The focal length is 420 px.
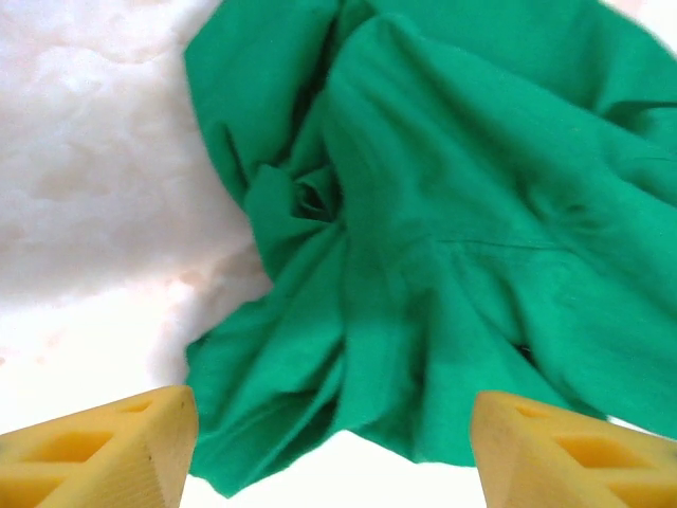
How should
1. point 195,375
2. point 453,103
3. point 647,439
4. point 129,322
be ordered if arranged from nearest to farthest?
point 647,439, point 453,103, point 195,375, point 129,322

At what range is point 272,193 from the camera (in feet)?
0.60

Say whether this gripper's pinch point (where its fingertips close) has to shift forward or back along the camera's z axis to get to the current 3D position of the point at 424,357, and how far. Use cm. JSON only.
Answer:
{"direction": "forward", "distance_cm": 7.2}

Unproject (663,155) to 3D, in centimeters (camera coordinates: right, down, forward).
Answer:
(14.3, -4.4, 17.7)

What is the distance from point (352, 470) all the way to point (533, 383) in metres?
0.10

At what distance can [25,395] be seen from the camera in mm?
189

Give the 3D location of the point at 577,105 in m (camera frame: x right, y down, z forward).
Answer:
(0.128, -0.079, 0.215)

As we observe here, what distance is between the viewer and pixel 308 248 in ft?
0.59

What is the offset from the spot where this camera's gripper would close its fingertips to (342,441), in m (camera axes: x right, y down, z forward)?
(0.005, 0.060, 0.118)

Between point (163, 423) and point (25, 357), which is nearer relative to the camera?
point (163, 423)

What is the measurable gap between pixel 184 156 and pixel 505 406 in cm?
18.4

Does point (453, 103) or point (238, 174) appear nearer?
point (453, 103)

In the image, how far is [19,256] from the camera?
0.19 meters

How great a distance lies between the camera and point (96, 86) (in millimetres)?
201

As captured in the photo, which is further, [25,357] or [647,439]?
[25,357]

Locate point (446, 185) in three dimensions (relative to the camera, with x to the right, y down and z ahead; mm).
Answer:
(43, -27, 156)

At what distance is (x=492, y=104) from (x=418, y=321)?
0.09 meters

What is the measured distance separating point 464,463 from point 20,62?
267 millimetres

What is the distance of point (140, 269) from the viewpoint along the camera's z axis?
20.1cm

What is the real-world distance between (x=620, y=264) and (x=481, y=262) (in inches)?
1.96

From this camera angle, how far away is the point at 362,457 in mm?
213

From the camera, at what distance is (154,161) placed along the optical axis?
0.671ft

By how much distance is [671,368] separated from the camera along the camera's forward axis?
157 millimetres

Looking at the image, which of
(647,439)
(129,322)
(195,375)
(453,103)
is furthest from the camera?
(129,322)

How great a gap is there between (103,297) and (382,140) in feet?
0.49

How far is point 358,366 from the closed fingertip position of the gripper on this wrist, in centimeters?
7.2

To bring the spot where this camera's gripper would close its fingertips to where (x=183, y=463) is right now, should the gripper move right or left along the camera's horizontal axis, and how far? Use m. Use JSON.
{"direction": "left", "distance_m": 0.033}
